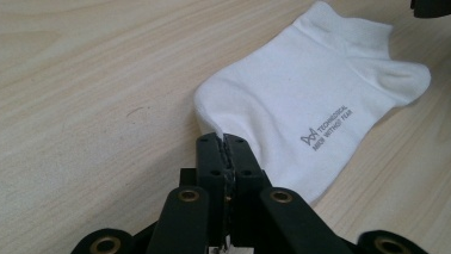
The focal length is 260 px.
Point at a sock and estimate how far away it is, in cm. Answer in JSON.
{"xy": [301, 98], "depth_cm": 15.0}
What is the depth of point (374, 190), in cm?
13.9
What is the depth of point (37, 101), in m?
0.117
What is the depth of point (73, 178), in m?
0.106
